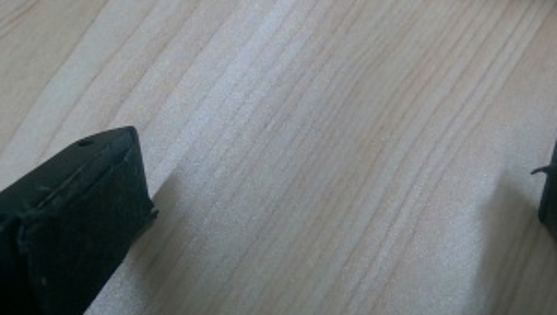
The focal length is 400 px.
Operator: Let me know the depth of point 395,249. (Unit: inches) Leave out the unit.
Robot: 3.5
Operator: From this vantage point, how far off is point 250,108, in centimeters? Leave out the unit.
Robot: 10.6
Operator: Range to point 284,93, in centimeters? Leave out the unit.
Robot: 10.7
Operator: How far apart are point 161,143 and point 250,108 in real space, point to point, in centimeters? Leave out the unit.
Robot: 2.4
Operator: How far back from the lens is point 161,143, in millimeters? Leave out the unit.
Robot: 105
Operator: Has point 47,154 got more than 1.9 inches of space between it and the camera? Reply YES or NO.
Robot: YES
